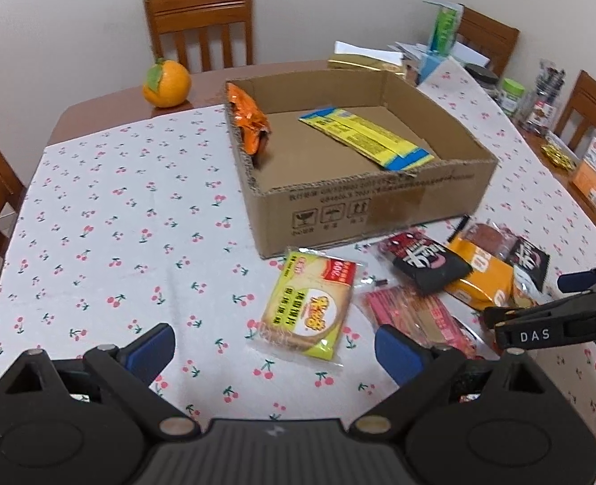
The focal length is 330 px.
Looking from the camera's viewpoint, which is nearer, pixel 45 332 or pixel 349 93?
pixel 45 332

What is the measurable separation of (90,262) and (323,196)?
8.93 inches

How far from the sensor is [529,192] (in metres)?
0.389

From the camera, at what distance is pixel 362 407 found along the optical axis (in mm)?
211

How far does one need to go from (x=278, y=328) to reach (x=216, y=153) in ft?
0.838

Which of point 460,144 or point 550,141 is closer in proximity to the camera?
point 460,144

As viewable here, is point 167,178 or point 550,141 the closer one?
point 167,178

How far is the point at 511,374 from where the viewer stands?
3.05 inches

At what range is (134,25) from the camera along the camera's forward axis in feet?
2.996

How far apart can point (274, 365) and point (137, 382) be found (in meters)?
0.169

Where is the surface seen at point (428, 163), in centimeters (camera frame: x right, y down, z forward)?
(15.4, -9.2, 36.2)

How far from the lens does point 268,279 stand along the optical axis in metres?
0.278

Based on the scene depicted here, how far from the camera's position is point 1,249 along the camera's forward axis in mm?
345

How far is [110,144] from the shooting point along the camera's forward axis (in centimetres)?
40.9

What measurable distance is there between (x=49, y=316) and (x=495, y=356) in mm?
393

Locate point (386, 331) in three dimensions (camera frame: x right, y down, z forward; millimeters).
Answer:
(37, 36, 132)

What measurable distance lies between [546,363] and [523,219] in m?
0.192

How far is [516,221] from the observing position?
0.347 m

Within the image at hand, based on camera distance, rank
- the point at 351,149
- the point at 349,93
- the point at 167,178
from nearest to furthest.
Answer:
the point at 167,178 < the point at 351,149 < the point at 349,93

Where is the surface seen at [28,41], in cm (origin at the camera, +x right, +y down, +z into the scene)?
(-97.0, -75.7, 74.9)

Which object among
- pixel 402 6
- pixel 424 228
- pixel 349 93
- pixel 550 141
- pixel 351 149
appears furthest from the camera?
pixel 402 6

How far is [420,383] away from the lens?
0.076 metres

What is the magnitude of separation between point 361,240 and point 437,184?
0.291 feet
